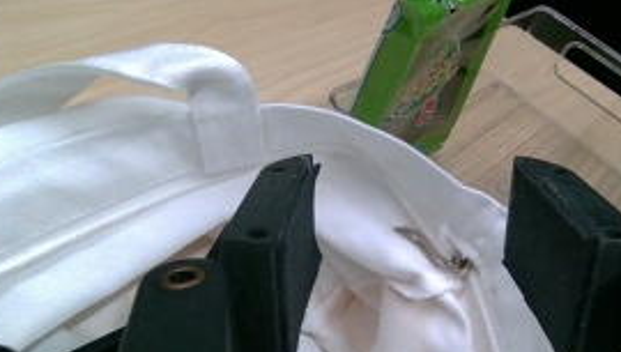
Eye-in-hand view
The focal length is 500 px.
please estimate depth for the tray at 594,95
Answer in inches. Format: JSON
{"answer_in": 18.1}
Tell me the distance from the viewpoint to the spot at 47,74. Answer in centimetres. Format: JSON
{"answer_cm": 17.7}
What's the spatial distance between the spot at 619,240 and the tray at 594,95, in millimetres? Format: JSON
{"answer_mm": 460}
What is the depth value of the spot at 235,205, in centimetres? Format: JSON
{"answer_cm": 20.5}
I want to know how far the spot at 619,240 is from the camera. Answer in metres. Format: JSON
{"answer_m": 0.071}
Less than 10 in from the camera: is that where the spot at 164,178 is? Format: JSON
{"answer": true}
